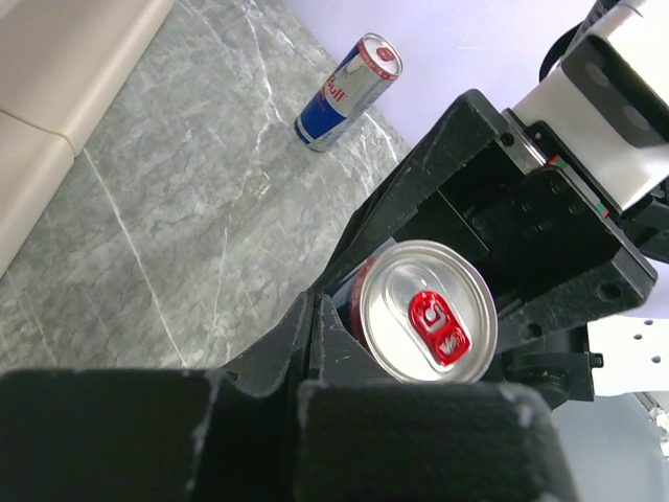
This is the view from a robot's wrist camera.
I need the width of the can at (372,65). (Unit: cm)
Around 5.0 cm, I'd say.
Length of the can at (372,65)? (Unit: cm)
Looks like 13.7 cm.
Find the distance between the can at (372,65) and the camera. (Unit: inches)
About 15.3 in from the camera.
